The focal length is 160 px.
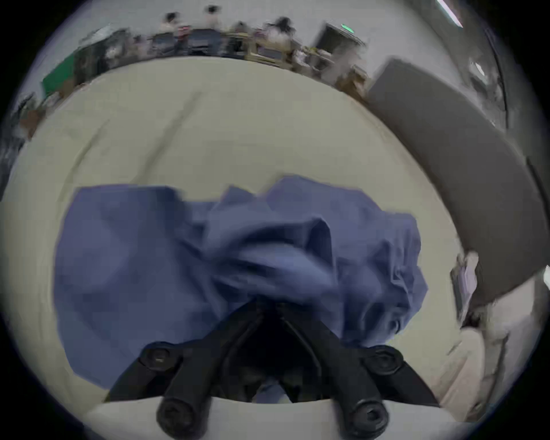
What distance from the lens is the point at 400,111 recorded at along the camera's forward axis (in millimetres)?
590
